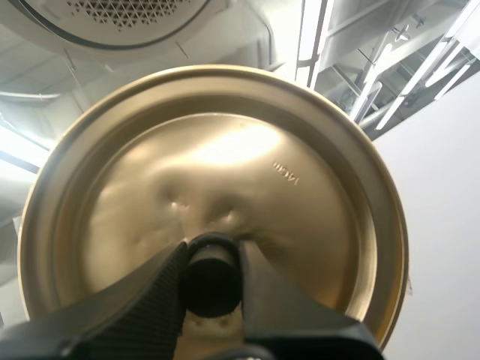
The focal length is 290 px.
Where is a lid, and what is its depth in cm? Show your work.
Position in the image: (196, 150)
Opposite edges: (35, 184), (401, 212)
Apparent size = √((401 - 35)² + (212 - 184)²) = 367 px
Physical size ≈ 16.6 cm
Depth = focal length · physical size / apparent size = 290 · 16.6 / 367 = 13.1 cm
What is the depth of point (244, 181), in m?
0.14
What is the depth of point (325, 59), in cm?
242.3
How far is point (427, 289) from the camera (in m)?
0.48
